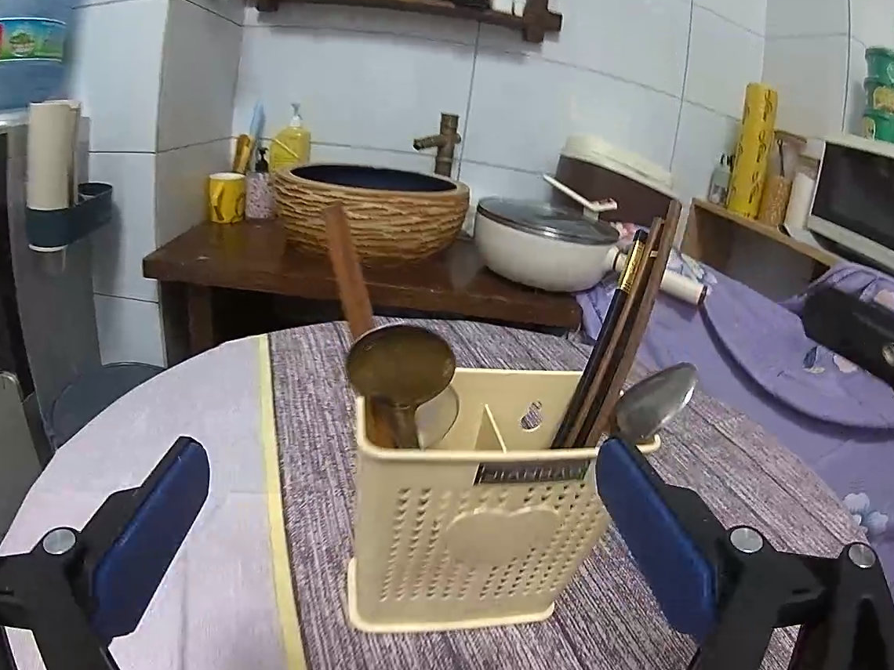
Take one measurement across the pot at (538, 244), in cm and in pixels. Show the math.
True span ~ 26.4 cm
Opposite edges: (474, 225), (610, 266)
Span in the image = sqrt((610 - 474)**2 + (266 - 225)**2) = 142 px
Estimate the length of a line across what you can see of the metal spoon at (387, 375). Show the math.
True span ~ 4.1 cm
Opposite edges: (347, 356), (433, 398)
Span in the image = sqrt((433 - 347)**2 + (398 - 356)**2) = 96 px
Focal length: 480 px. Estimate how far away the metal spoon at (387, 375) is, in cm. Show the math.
Depth = focal length * true span / span in the image = 480 * 4.1 / 96 = 20.5 cm
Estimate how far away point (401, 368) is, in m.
0.20
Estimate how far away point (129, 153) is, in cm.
78.1
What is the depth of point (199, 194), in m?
1.01
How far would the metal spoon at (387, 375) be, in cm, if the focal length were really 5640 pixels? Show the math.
Depth = focal length * true span / span in the image = 5640 * 4.1 / 96 = 240.9 cm
